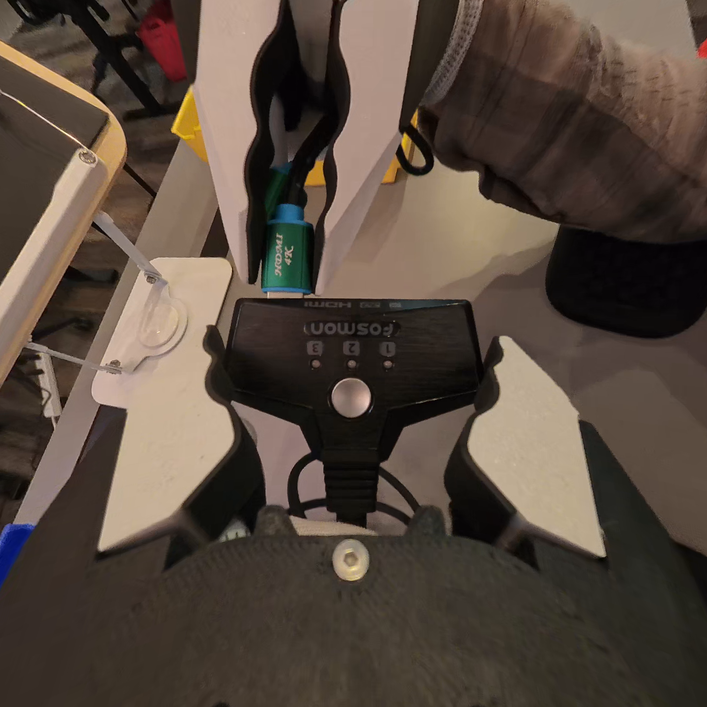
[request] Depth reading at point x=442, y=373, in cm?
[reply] 10.9 cm.
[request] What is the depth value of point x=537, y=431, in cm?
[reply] 7.6 cm.
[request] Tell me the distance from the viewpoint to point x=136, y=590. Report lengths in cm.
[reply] 4.9 cm.
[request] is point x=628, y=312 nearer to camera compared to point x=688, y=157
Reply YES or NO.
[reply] NO.
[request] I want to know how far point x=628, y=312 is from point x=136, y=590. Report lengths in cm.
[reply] 36.8 cm.
